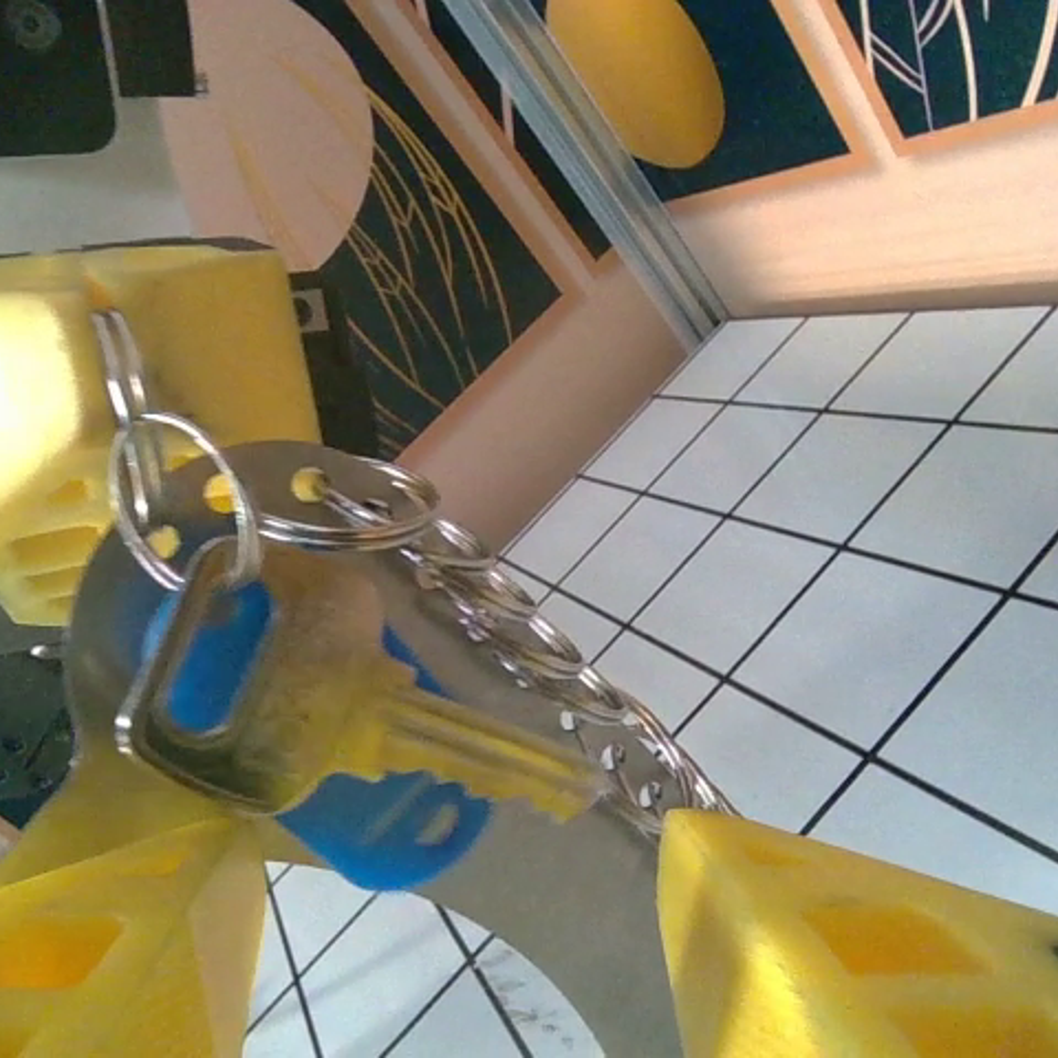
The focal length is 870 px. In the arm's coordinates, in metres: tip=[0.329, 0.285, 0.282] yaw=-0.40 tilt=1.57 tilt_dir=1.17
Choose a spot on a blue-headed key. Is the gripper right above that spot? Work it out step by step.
Blue-headed key: at (287, 684)
Where the gripper would land: (459, 859)
Error right in the image: about 0.002 m
Error up in the image: about -0.001 m
Image right, in the arm's axes = (cos(yaw), sin(yaw)) = (cos(-0.40), sin(-0.40)) = (0.921, -0.389)
Image up, in the arm's axes = (-sin(yaw), cos(yaw)) = (0.389, 0.921)
Move = error right * image right + error up * image up = 0.002 * (0.921, -0.389) + (-0.001) * (0.389, 0.921) = (0.001, -0.002) m
Target = tip + move = (0.329, 0.285) + (0.001, -0.002) = (0.330, 0.283) m
Distance to move = sqrt(0.001^2 + (-0.002)^2) = 0.002 m
Lined up (within 0.02 m)? 0.002 < 0.02, so yes
